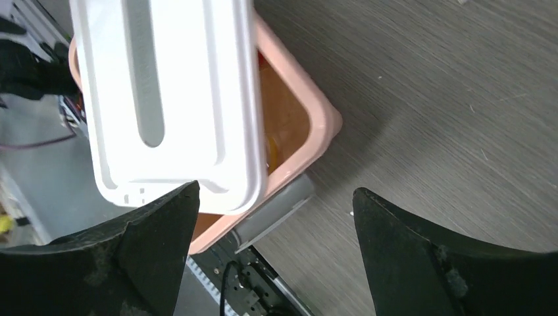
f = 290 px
fingertips to the lid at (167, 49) (meters):
0.180
